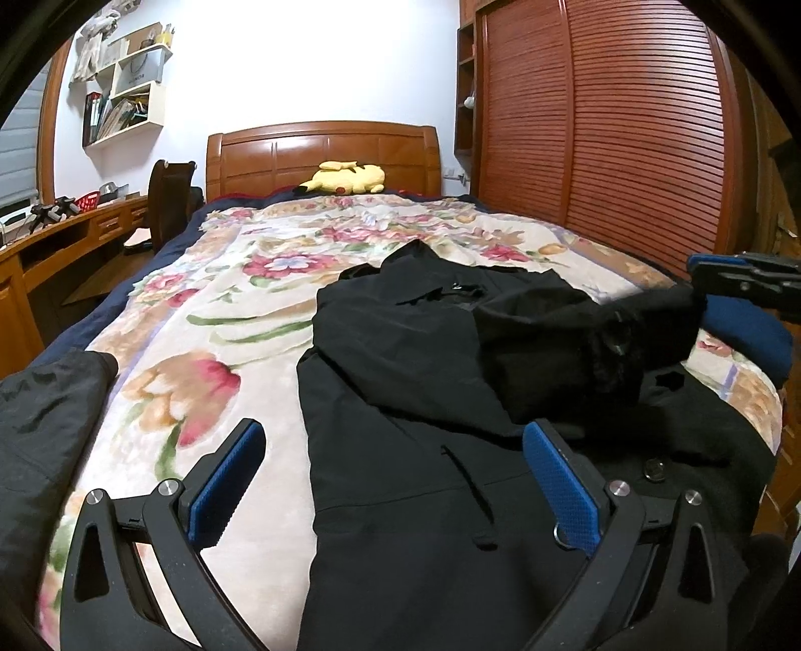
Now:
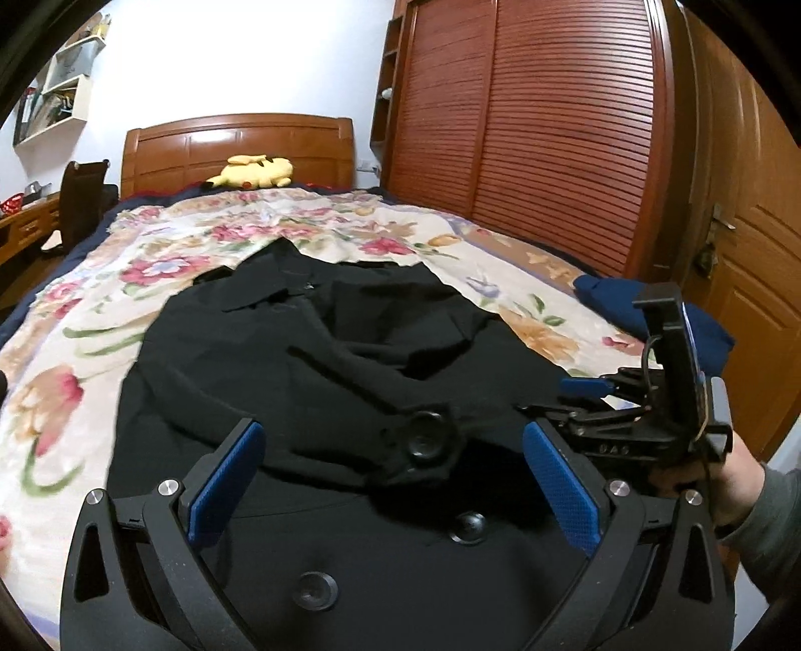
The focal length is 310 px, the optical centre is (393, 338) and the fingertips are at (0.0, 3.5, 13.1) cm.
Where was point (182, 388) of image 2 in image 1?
[395, 373]
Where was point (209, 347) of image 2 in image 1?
[401, 335]
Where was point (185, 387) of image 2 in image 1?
[398, 372]
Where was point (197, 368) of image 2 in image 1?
[399, 355]
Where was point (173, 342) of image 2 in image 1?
[360, 329]
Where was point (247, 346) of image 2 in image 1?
[438, 336]
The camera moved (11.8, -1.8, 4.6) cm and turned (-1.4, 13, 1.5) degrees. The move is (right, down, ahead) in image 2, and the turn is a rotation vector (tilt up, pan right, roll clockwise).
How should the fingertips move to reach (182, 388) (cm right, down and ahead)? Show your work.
In image 1: (395, 373)
Lens distortion: too large to triangulate
Depth: about 21.3 cm
Right of the camera: about -17.6 cm
Down from the camera: about 4.2 cm
Offset = (right, down, depth) - fingertips = (-17.6, 4.2, 21.3) - (0.0, 3.5, 13.1) = (-17.6, 0.7, 8.2) cm
Is that point where the fingertips would close? no
